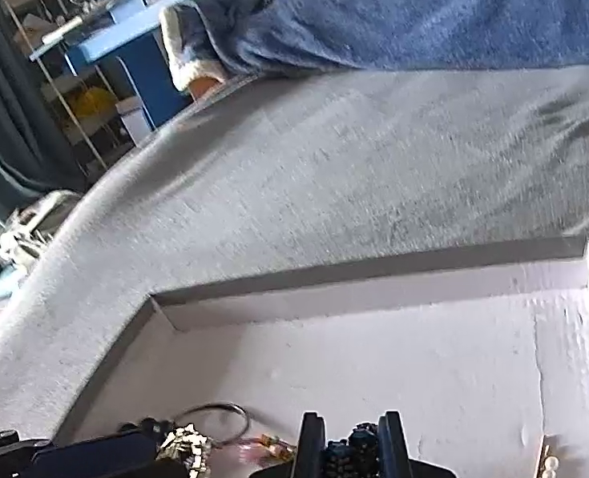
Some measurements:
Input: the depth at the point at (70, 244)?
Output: 56.7 centimeters
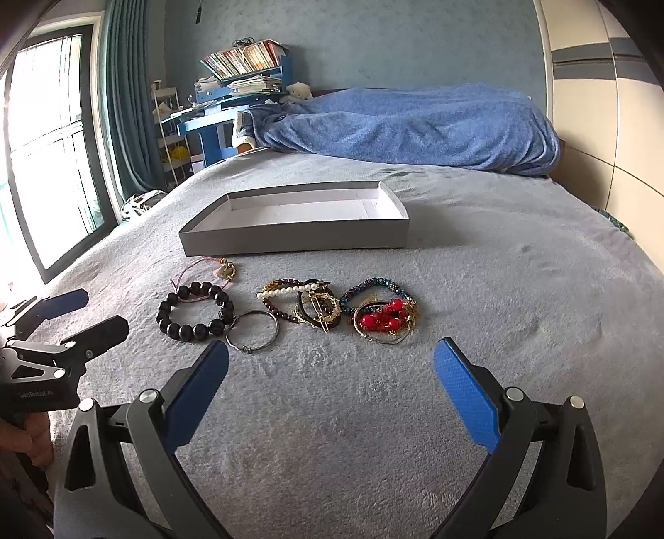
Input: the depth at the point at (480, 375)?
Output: 7.5 centimeters
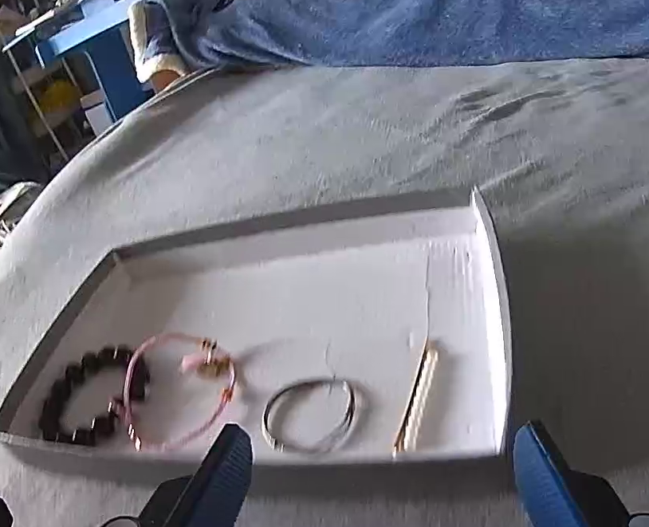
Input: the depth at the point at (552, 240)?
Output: 29.4 centimeters
